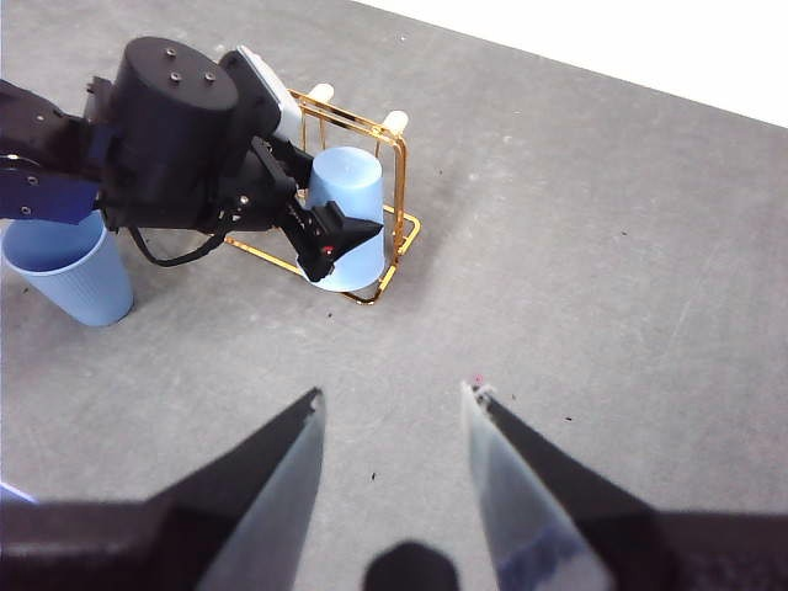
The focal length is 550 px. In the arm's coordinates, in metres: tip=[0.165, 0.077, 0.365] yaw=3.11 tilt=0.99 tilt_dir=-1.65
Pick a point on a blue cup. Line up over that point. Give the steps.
Blue cup: at (94, 294)
Where the gripper would land: below the image
Gap right in the image ≈ -0.245 m
Gap up in the image ≈ 0.220 m
Image right, in the arm's axes = (cos(yaw), sin(yaw)) = (cos(3.11), sin(3.11)) = (-1.000, 0.032)
Image up, in the arm's axes = (-sin(yaw), cos(yaw)) = (-0.032, -1.000)
Move = gap right · image right + gap up · image up = -0.245 · (-1.000, 0.032) + 0.220 · (-0.032, -1.000) = (0.238, -0.228) m
Target = tip + move = (0.165, 0.077) + (0.238, -0.228) = (0.403, -0.151) m
Distance to move = √(0.238² + (-0.228)²) = 0.330 m
Lined up before moving (within 0.02 m)? 0.330 ≥ 0.02, so no
